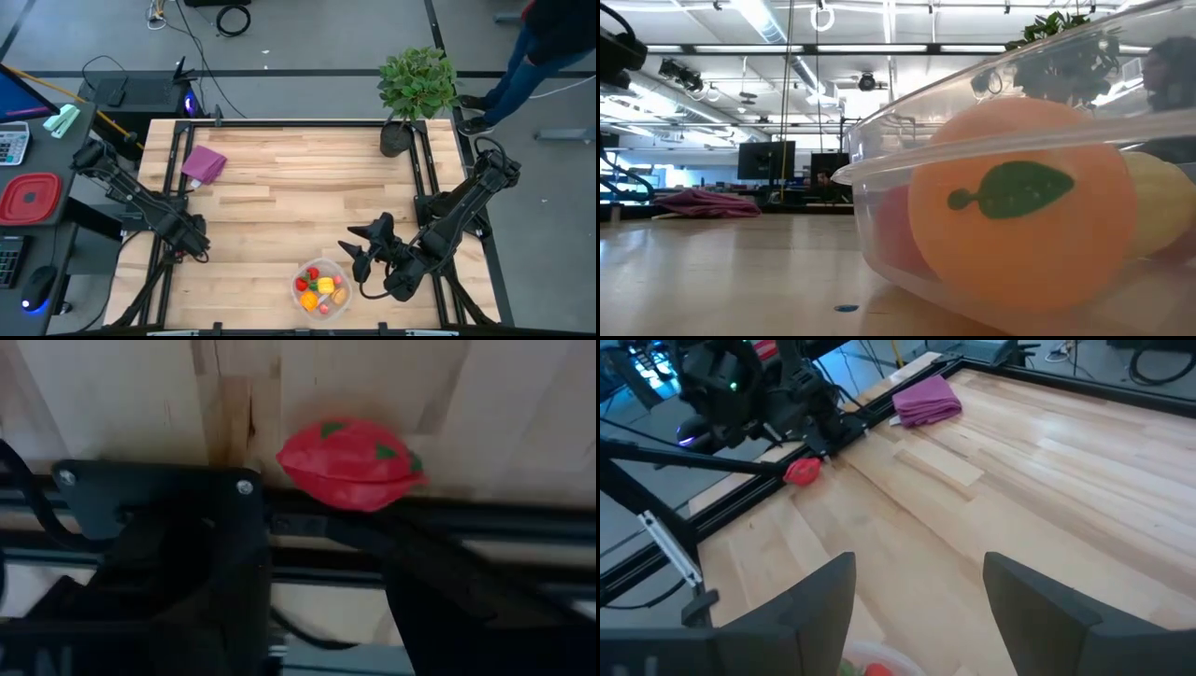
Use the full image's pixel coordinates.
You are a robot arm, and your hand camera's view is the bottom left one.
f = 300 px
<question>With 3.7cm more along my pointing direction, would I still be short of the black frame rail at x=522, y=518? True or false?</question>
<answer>true</answer>
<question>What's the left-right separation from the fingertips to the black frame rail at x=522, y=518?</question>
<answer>13.7cm to the right</answer>
